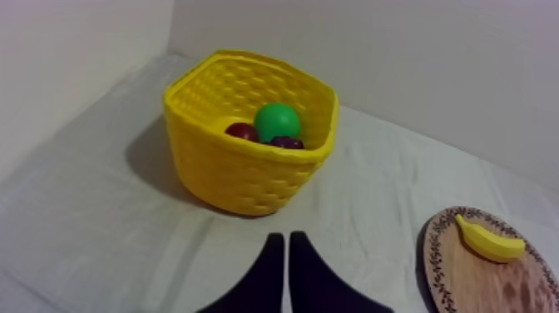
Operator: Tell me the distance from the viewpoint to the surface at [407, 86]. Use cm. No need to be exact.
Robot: around 63 cm
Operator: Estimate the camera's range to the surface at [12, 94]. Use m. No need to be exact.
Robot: around 0.30 m
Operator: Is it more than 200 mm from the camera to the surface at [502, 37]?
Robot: yes
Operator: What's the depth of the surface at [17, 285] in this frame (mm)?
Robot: around 211 mm
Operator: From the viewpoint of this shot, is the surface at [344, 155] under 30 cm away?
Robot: no
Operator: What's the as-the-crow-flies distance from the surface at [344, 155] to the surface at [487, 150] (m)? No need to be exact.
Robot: around 0.42 m
